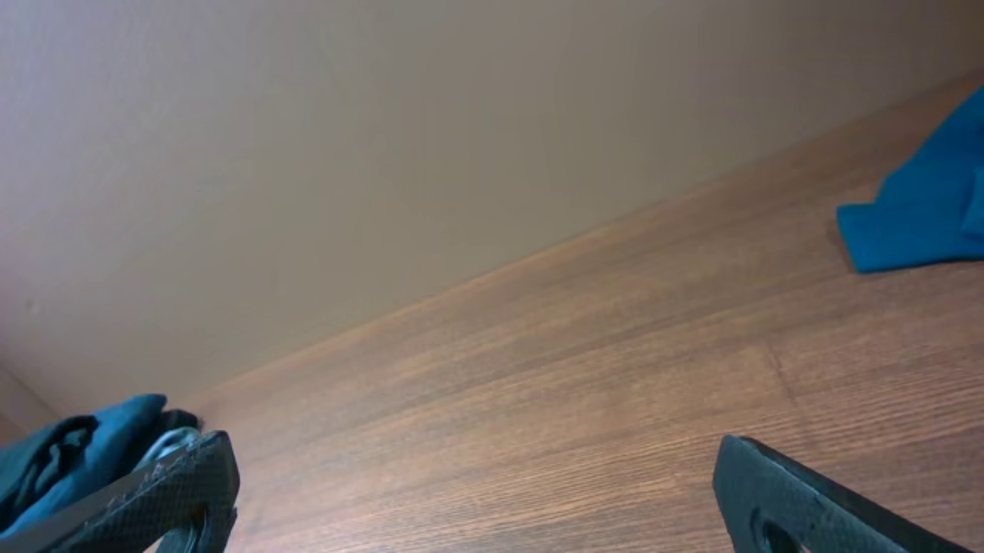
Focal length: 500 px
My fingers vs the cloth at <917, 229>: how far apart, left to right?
right: 29.5 centimeters

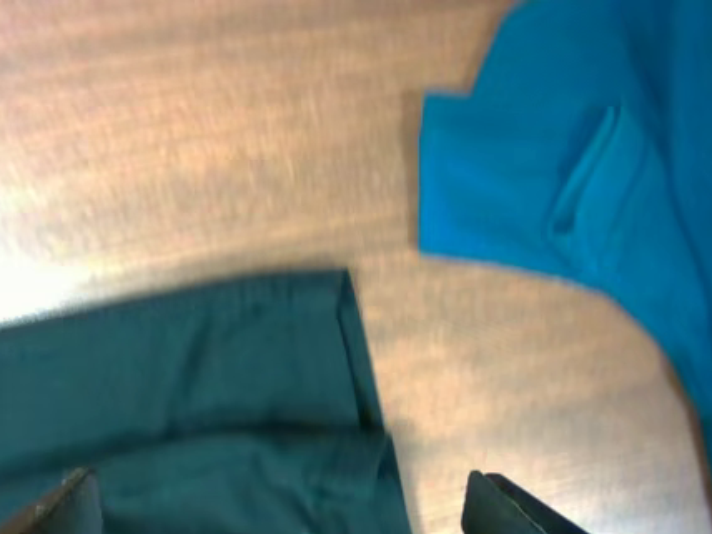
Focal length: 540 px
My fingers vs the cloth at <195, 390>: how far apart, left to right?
left: 4.9 centimeters

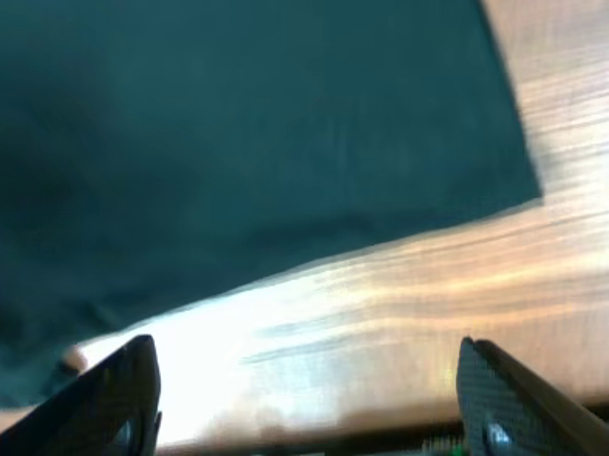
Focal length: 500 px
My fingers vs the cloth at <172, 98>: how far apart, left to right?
left: 8.9 centimeters

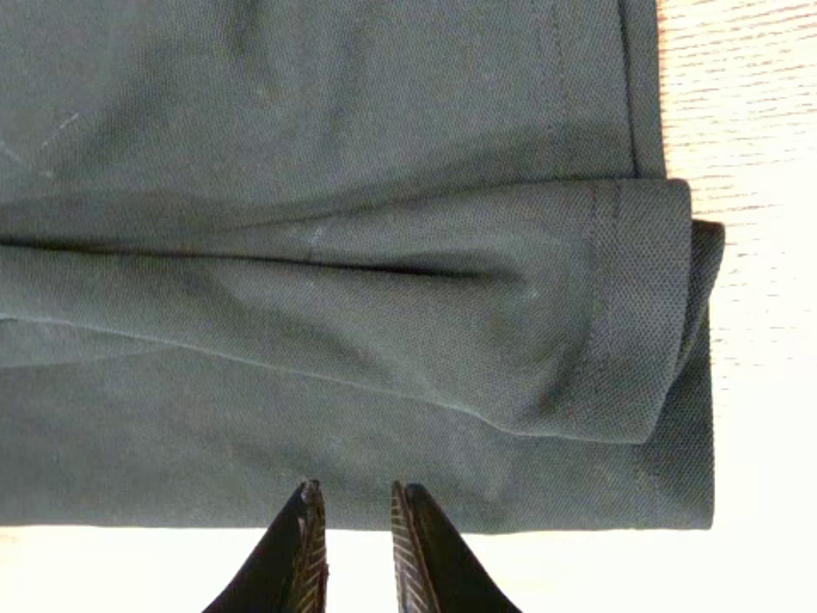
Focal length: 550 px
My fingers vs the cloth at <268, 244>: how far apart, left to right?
left: 3.3 centimeters

